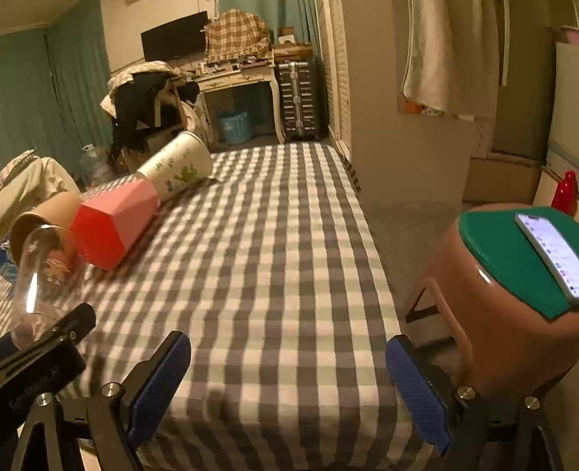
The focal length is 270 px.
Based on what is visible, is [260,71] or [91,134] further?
[91,134]

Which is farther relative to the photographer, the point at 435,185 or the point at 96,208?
the point at 435,185

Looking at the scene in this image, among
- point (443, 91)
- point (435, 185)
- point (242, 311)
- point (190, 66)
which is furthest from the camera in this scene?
point (190, 66)

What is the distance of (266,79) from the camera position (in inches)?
71.77

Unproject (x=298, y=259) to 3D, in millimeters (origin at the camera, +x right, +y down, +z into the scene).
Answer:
(6, 16, 180)

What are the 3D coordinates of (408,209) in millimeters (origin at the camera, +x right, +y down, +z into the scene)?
(551, -131, 1153)

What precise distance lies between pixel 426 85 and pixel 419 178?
1.417ft

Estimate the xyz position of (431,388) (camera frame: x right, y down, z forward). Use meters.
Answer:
(0.045, 0.046, 0.064)

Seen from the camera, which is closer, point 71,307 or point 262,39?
point 71,307

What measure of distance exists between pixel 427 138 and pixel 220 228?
1086 mm

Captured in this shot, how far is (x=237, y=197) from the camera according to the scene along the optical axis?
0.895 feet

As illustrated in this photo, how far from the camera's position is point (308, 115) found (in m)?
2.01

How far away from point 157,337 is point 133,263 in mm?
93

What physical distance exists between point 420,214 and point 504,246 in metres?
0.96

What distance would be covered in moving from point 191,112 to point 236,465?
6.317 ft

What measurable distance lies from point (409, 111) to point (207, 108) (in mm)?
1986

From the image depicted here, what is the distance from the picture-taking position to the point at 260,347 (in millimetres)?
129

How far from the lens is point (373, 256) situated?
176 mm

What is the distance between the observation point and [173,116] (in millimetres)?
1560

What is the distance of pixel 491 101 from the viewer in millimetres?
827

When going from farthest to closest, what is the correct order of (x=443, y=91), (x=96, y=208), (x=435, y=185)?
1. (x=435, y=185)
2. (x=443, y=91)
3. (x=96, y=208)

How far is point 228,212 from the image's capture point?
0.25m

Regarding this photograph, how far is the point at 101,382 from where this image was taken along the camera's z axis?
0.11m
